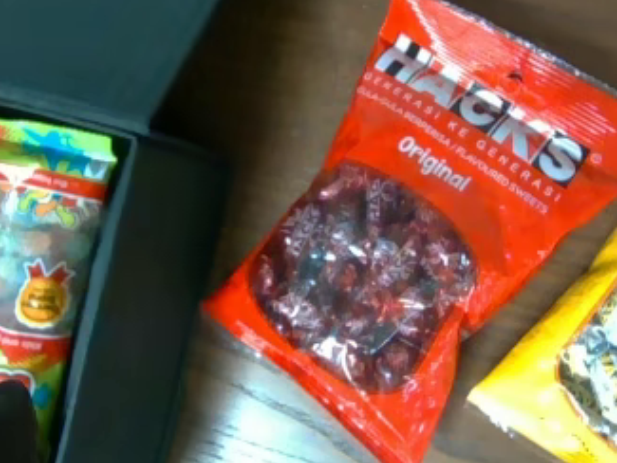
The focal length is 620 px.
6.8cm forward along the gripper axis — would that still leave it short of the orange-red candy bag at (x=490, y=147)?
Yep.
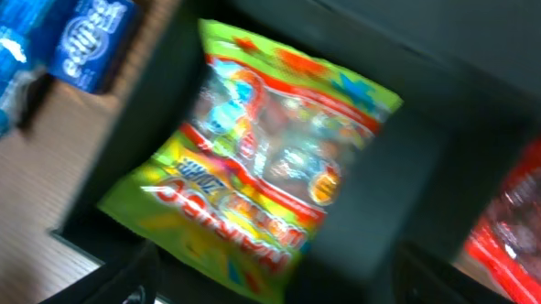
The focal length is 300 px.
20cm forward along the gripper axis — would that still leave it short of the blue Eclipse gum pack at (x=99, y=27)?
Nope.
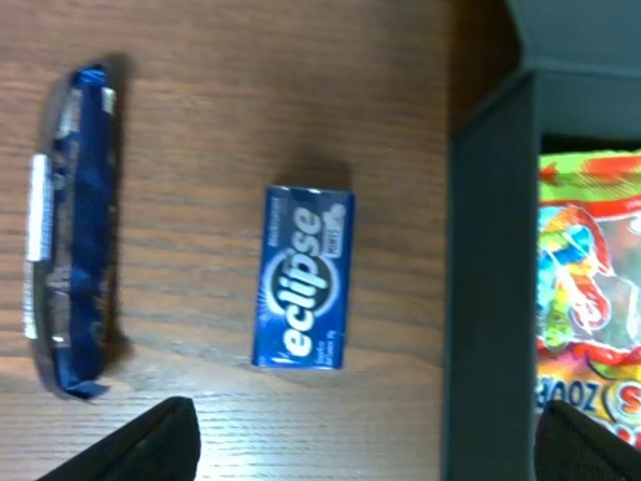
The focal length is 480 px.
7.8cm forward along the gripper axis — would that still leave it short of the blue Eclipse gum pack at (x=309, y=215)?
Yep.
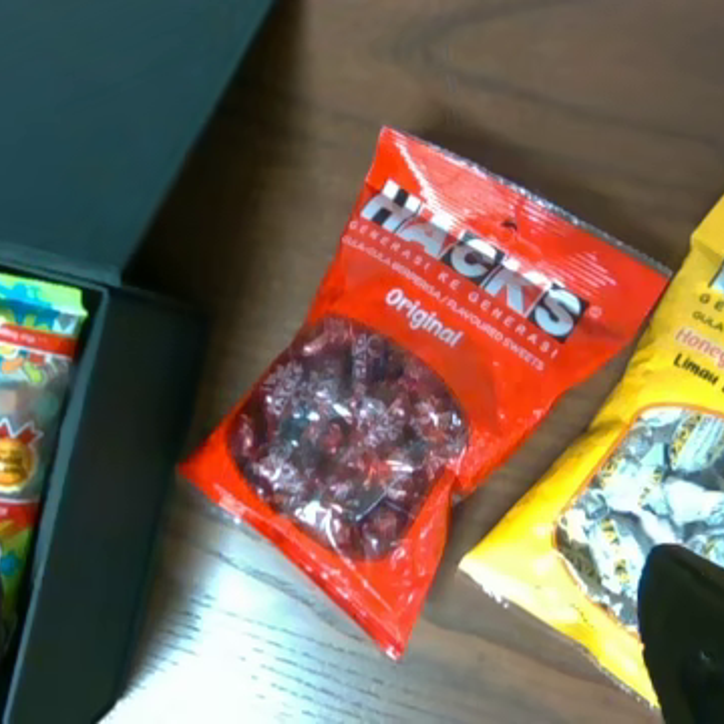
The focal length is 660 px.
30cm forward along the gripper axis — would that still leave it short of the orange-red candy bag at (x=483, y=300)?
Nope.
